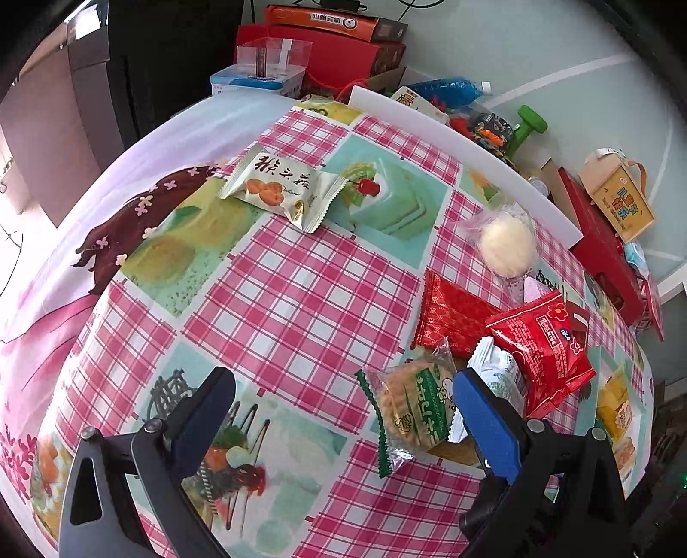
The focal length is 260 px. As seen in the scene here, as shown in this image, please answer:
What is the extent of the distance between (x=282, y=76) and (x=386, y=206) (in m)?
0.32

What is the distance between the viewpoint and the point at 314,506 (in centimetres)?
11.5

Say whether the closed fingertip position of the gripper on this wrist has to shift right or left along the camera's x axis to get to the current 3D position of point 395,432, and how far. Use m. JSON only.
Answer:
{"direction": "right", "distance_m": 0.028}

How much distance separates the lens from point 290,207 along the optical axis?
174mm

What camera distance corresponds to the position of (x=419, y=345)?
0.17 m

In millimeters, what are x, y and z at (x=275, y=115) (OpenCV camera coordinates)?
(-76, -202, 239)

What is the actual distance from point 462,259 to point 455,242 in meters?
0.02

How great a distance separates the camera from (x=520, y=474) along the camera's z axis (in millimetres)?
46

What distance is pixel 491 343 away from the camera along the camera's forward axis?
14.7 cm

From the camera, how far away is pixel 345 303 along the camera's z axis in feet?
0.56

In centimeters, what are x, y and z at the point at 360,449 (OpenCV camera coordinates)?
(1.1, 9.0, 13.5)

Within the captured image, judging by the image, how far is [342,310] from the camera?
169 mm

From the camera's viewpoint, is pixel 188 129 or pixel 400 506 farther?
pixel 188 129

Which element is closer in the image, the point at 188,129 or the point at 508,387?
the point at 508,387

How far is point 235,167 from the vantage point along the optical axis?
19.7cm

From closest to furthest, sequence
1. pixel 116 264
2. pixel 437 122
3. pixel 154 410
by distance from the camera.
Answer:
1. pixel 154 410
2. pixel 116 264
3. pixel 437 122

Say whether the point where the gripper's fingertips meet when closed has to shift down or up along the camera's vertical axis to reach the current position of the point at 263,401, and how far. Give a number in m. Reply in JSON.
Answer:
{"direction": "down", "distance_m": 0.024}

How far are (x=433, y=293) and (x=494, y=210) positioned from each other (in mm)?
100

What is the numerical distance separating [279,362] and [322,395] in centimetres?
3.1

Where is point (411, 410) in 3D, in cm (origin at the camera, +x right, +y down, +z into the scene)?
(3.6, 6.1, 12.7)

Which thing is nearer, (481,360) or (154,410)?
(154,410)

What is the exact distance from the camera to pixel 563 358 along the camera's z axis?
134 millimetres

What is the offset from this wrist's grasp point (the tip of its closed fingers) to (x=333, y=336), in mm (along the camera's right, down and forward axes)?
(-5, -10, 29)

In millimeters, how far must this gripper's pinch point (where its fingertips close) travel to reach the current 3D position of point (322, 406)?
33

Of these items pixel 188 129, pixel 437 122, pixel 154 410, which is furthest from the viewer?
pixel 437 122

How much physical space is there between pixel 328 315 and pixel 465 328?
0.10 meters

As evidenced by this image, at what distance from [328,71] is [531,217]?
40.2cm
